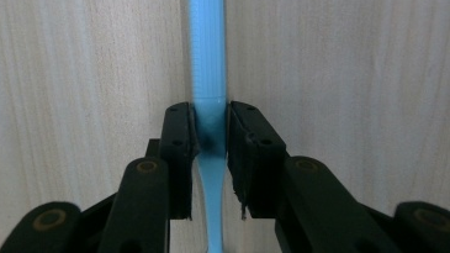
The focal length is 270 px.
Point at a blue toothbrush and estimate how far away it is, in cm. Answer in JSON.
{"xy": [206, 49], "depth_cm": 8.8}
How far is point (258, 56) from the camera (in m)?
0.105
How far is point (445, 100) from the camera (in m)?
0.108
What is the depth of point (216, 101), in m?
0.090
